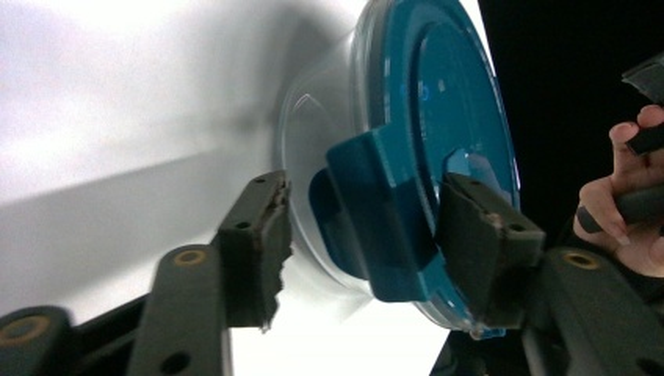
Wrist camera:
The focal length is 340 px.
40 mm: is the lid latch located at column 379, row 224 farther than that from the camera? Yes.
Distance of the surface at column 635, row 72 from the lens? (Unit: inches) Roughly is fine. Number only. 8
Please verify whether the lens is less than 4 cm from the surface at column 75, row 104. No.
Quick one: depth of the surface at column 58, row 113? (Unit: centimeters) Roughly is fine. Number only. 9
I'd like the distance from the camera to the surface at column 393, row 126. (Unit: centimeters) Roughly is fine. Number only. 9
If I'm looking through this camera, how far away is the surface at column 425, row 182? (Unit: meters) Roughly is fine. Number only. 0.09
